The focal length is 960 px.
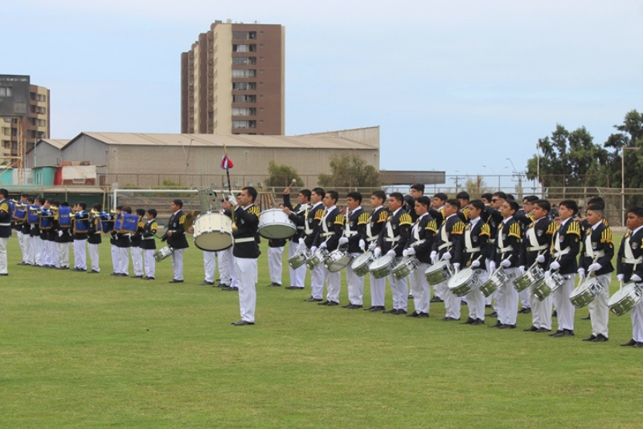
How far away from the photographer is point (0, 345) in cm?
1125

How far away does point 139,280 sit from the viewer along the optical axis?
71.4 feet

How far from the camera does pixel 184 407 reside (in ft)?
26.0

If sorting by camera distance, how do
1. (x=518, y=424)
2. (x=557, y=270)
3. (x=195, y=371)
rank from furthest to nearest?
(x=557, y=270) → (x=195, y=371) → (x=518, y=424)

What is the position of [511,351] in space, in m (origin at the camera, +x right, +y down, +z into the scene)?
(2.20, 1.58, 11.10)

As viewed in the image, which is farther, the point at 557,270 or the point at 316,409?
the point at 557,270

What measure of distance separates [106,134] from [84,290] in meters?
57.6

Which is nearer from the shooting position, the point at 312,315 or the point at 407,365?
the point at 407,365

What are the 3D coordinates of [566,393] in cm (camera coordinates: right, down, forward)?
(219, 160, 861)

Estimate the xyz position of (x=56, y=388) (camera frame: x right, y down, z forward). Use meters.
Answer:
(-2.40, 1.57, 8.72)

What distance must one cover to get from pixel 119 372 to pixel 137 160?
6207 cm

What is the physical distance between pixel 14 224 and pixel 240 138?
48.4 meters

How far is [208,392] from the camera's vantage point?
8555mm

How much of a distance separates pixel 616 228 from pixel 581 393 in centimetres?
4300

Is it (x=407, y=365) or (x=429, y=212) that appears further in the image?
(x=429, y=212)

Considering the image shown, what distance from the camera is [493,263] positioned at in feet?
44.2

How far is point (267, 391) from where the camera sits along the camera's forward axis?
8609mm

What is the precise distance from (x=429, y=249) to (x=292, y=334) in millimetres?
3190

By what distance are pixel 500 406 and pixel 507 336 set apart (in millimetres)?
4611

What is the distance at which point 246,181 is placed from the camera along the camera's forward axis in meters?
64.2

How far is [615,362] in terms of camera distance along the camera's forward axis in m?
10.3

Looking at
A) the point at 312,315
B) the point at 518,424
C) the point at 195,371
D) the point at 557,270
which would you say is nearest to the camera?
the point at 518,424

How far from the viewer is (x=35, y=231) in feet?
85.6
